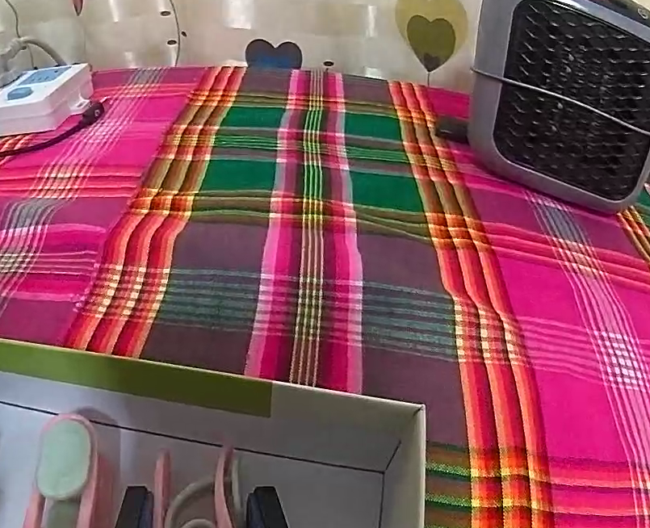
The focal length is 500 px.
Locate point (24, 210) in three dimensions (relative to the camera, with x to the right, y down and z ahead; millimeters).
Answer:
(-148, -34, 219)

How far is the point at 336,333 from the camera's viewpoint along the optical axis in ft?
0.58

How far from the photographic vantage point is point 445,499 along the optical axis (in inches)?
5.25

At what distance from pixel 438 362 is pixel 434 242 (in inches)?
2.77

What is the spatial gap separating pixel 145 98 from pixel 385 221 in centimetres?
21.1

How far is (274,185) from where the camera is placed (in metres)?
0.25

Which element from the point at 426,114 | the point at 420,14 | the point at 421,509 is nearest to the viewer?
the point at 421,509

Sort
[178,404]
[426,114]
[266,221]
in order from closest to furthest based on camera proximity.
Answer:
[178,404], [266,221], [426,114]

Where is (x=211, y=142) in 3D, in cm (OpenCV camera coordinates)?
(-6.3, -7.3, 28.2)

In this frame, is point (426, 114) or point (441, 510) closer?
point (441, 510)

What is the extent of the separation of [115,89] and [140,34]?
0.09m

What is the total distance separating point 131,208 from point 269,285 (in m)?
0.08

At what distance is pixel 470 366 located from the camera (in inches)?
6.81

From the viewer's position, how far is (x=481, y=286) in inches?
8.18

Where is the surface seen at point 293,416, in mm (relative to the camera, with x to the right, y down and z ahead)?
(-7, 38, 122)

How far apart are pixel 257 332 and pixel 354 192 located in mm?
106

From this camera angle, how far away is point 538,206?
0.27 m

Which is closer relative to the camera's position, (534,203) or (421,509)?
(421,509)

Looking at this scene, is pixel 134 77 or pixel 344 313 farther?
pixel 134 77

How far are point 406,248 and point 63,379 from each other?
0.15 metres

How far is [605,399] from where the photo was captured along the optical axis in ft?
0.56

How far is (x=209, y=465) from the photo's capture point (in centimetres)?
13.0

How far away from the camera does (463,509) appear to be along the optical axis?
13.1 centimetres
